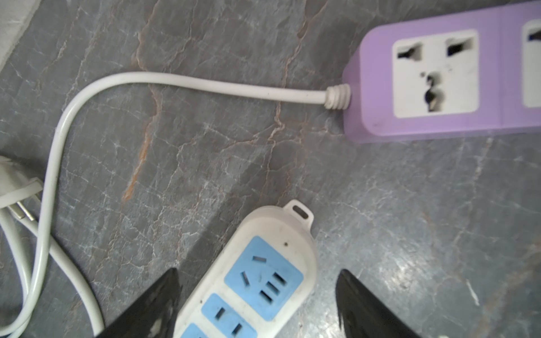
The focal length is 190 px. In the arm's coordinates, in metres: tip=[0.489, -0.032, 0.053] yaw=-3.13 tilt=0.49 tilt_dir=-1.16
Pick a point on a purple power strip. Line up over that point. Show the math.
Purple power strip: pixel (374, 115)
Going straight down, the gripper lands at: (261, 264)
Gap right in the picture ≈ 0.057 m
Gap up in the picture ≈ 0.074 m
Picture right, in the arm's axes = (cos(yaw), sin(yaw)) = (cos(-3.13), sin(-3.13)) = (-1.000, -0.012)
Picture up, in the arm's axes = (-sin(yaw), cos(yaw)) = (0.012, -1.000)
Move = gap right * picture right + gap up * picture up = 0.057 * (-1.000, -0.012) + 0.074 * (0.012, -1.000) = (-0.056, -0.075) m
New position = tip + move = (0.489, -0.032) + (-0.056, -0.075) = (0.433, -0.107) m
Length of the move = sqrt((-0.056)^2 + (-0.075)^2) = 0.094 m
Lined up already (within 0.02 m)? 0.094 >= 0.02, so no
